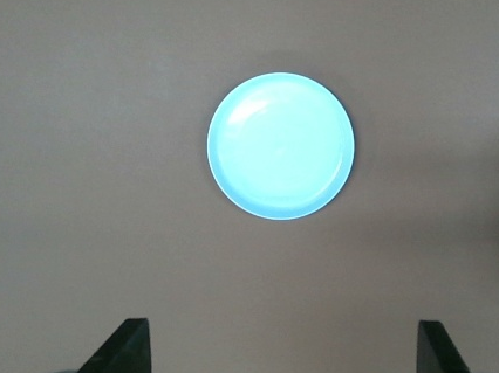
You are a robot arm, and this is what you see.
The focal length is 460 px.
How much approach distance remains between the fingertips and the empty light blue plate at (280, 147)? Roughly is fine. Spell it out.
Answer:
Forty-three centimetres
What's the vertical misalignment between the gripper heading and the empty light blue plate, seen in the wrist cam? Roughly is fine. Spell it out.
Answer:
Six centimetres up
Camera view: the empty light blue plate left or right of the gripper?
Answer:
Left
